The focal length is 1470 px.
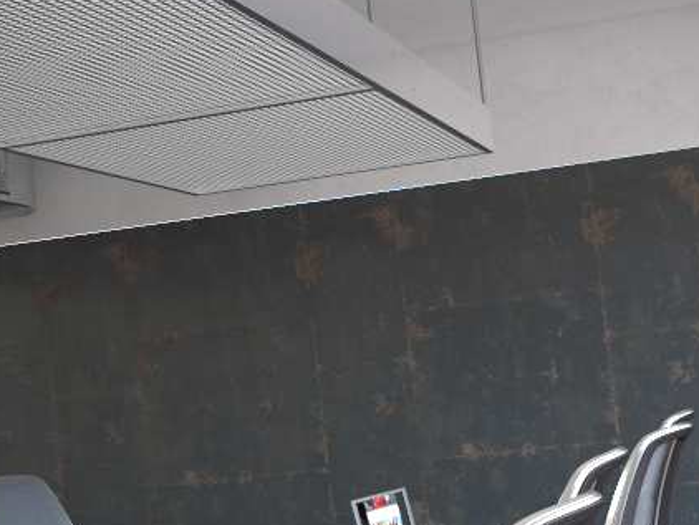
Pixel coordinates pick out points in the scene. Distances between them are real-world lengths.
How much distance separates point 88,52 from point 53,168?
5861 millimetres

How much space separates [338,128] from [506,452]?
3.76 metres

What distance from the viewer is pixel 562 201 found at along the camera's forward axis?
340 inches

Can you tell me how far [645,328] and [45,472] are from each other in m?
3.96

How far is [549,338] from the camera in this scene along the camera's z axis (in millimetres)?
8627

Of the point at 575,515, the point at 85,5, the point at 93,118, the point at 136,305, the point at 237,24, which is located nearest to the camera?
the point at 575,515

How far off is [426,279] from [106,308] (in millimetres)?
2116

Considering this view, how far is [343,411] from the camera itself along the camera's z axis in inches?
354

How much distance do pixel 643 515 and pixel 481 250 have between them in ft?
15.3

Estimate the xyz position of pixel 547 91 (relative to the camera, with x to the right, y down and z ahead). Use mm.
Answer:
(1179, -1015, 8706)

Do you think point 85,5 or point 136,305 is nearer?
point 85,5

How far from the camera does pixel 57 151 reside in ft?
17.5

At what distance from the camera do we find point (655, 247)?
333 inches

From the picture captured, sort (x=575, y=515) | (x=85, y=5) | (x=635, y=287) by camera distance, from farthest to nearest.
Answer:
(x=635, y=287)
(x=85, y=5)
(x=575, y=515)

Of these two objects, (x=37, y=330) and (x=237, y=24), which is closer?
(x=237, y=24)

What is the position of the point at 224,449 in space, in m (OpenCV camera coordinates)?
(-0.77, 1.17, 9.21)

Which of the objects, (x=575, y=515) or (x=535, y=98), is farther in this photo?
(x=535, y=98)

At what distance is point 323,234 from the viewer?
908cm

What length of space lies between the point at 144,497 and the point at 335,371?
1.49m

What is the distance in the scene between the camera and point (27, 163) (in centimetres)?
917

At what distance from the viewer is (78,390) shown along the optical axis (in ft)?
31.3

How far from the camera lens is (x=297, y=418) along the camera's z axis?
29.8ft

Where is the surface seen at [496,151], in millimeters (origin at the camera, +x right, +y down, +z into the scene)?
(881, -665, 8783)
